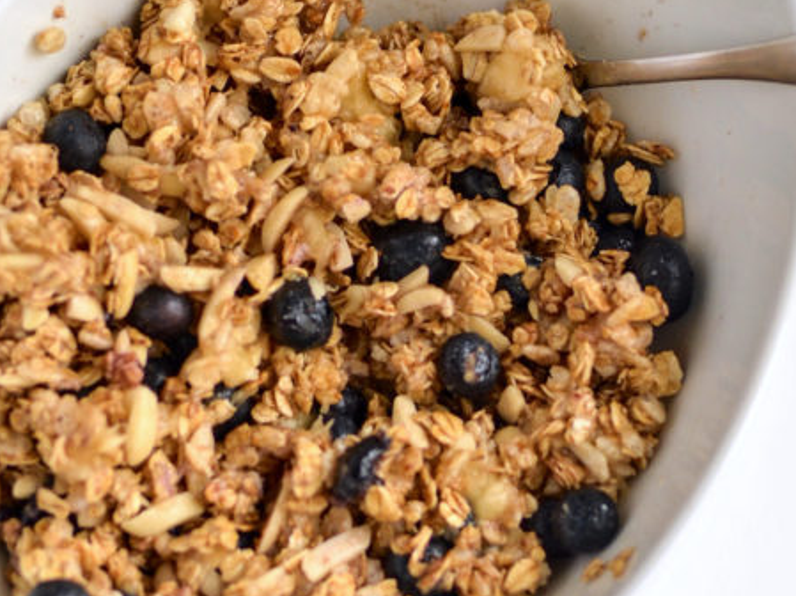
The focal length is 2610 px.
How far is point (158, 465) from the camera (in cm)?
52.9
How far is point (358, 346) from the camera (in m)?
0.559
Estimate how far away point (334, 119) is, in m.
0.565
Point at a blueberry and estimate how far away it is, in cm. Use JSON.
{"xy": [665, 272], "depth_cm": 55.5}
